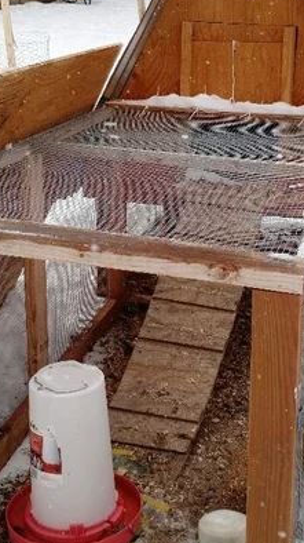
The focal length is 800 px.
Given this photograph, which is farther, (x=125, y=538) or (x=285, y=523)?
(x=125, y=538)

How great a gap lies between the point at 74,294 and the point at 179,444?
130cm

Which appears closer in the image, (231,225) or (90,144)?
(231,225)

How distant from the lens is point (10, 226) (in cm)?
266

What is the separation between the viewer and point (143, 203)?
10.1 feet

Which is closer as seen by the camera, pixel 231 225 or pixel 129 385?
pixel 231 225

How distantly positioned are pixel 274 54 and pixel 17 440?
2728mm

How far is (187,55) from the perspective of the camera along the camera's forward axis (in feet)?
16.5

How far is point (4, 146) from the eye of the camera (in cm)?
369

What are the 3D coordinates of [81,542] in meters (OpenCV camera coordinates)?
(-0.28, 1.10, 3.36)

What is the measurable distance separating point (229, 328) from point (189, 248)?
2599 mm

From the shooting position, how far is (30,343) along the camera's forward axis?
420cm

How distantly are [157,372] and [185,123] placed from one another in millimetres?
1447

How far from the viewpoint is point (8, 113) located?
358 centimetres

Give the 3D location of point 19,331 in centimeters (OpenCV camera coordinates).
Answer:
(-76, 34, 471)

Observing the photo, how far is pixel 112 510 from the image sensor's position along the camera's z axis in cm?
350

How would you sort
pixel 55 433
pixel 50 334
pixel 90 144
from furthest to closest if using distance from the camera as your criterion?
pixel 50 334 > pixel 90 144 > pixel 55 433

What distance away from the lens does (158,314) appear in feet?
16.7

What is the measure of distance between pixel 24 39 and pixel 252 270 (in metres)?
11.9

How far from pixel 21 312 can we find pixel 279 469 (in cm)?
261

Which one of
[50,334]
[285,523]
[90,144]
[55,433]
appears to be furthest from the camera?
[50,334]

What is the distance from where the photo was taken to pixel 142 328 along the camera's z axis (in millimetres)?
5006

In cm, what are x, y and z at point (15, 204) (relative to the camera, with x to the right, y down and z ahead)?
(-50, -24, 294)
